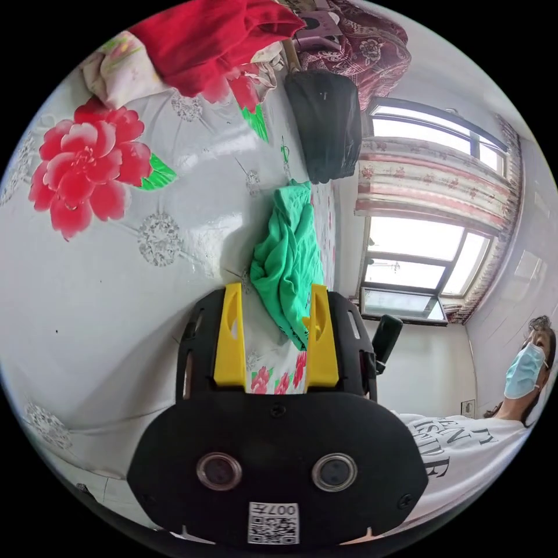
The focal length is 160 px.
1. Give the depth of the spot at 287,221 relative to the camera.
Measured from the camera, the spot at 287,221 is 0.183 metres away.
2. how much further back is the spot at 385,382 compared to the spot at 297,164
Depth-wise, the spot at 385,382 exceeds the spot at 297,164 by 1.254 metres.
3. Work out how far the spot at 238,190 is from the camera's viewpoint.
The spot at 238,190 sits 0.133 metres from the camera.
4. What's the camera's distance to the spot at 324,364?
The estimated depth of the spot at 324,364 from the camera is 0.067 metres.
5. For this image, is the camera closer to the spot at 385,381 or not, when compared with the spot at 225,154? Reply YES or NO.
NO.
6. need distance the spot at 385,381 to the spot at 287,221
The Euclidean distance from the spot at 385,381 to the spot at 287,221 measures 2.269 metres.
